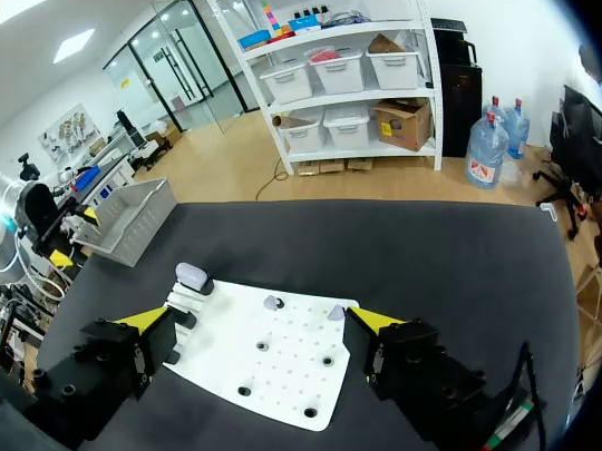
How much farther off is pixel (152, 92) than pixel (301, 124)? Round it. Tell me briefly.
Compared with pixel (301, 124), pixel (152, 92) is farther from the lens by 1.6m.
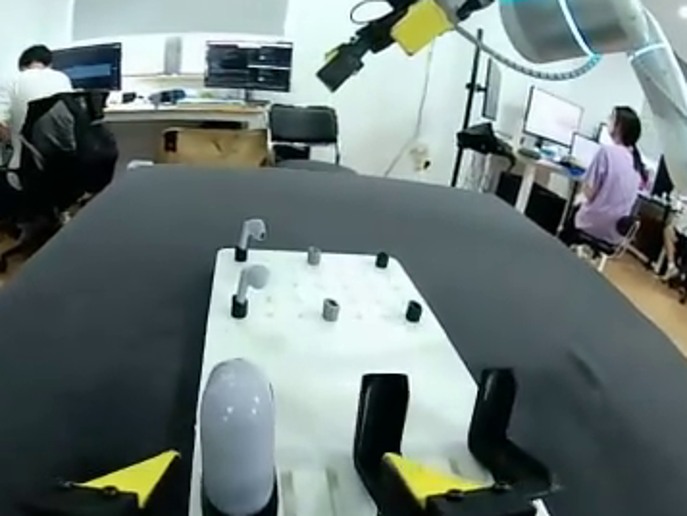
How much farther off is pixel (193, 66) than pixel (528, 470)? Round it. Tell me briefly.
Compared with pixel (528, 470), pixel (193, 66) is farther from the lens by 2.3m.
